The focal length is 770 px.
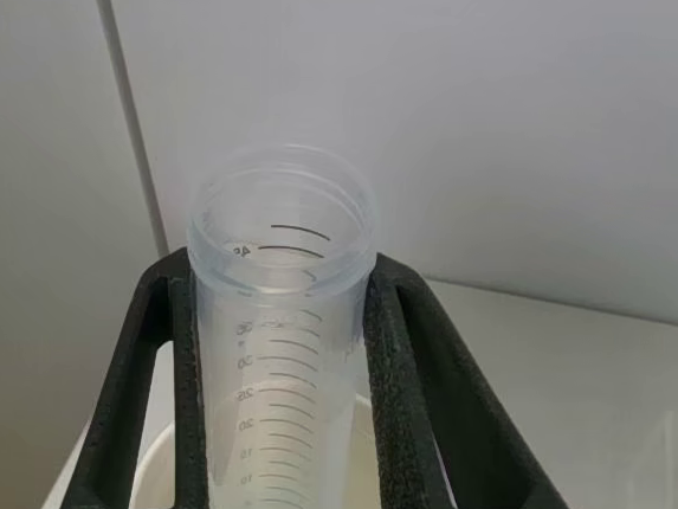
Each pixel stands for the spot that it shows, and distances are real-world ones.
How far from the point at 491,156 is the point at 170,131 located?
0.138 meters

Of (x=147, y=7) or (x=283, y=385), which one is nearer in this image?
(x=283, y=385)

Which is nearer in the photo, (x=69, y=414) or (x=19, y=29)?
(x=19, y=29)

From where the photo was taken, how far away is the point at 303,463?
5.49 inches

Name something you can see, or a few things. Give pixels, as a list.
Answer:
- clear test tube [284, 388]

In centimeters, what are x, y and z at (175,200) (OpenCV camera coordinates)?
(-8.1, -2.7, 37.4)

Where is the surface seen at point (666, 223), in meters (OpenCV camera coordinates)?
(0.121, -0.011, 0.309)

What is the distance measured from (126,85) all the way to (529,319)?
203mm

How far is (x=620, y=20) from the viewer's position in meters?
0.257

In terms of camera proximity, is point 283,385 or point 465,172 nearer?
point 283,385

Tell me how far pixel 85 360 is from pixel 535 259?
33.7 centimetres

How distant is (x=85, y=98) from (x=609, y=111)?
21.6 centimetres

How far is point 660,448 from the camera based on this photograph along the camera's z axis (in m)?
0.296

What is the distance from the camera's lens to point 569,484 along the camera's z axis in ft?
0.938

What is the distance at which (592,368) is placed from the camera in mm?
322

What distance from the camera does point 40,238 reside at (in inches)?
17.25

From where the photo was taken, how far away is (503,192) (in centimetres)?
31.9

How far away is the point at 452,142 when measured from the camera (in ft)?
1.006
